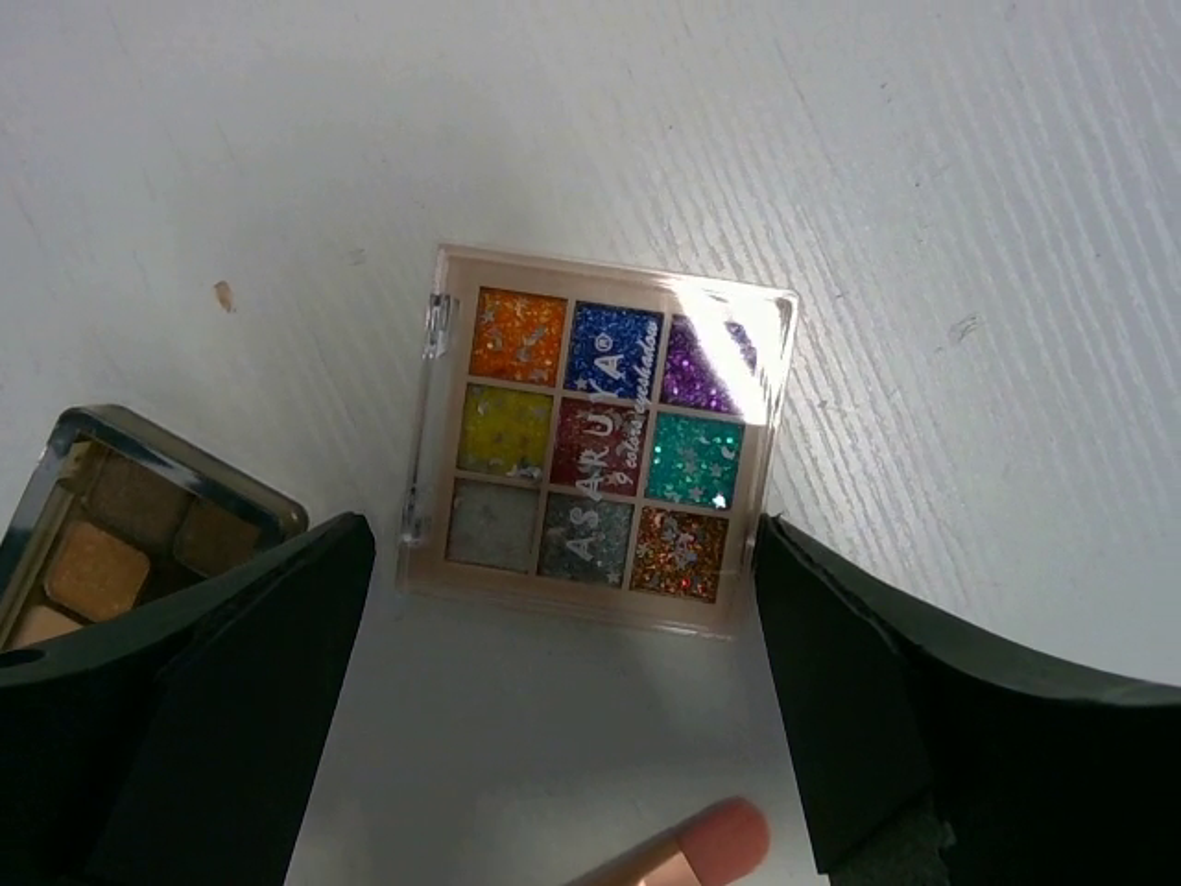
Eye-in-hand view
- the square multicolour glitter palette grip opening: 7.2 cm
